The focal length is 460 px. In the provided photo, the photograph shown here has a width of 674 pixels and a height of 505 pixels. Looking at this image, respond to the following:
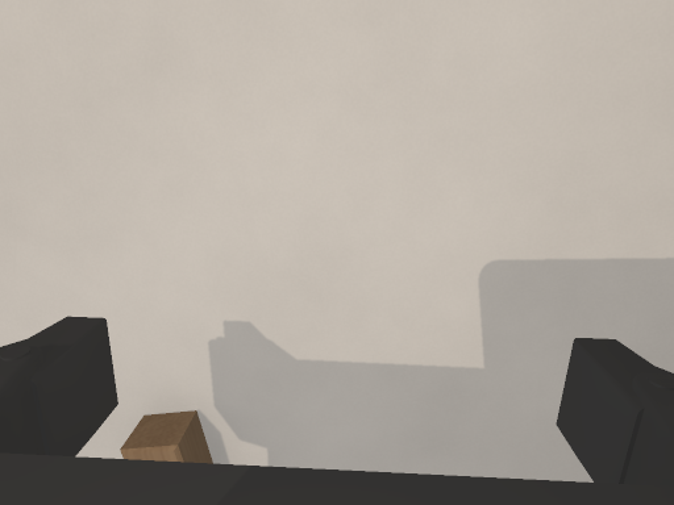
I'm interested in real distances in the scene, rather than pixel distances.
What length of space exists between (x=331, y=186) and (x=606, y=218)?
83mm

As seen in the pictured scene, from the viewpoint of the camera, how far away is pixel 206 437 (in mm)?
176

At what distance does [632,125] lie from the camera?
0.418 ft

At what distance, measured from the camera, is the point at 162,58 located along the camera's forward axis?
13.0 centimetres

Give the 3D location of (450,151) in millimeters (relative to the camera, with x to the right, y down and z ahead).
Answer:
(33, -29, 133)

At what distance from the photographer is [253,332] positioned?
15.8 cm

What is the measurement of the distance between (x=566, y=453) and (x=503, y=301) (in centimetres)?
6.7

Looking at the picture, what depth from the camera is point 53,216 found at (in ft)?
0.490

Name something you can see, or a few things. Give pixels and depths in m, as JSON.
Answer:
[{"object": "block", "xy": [167, 439], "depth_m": 0.157}]

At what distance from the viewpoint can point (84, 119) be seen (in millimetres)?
138

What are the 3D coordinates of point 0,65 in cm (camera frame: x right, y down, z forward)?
(-9.9, -5.5, 13.4)

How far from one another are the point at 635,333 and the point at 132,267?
0.547 feet

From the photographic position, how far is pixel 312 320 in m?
0.155

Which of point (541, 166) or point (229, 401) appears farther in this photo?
point (229, 401)

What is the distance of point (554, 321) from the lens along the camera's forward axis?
14.9cm

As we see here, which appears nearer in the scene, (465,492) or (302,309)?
(465,492)

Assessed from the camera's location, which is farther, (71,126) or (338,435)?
(338,435)

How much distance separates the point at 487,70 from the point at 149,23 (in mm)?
95
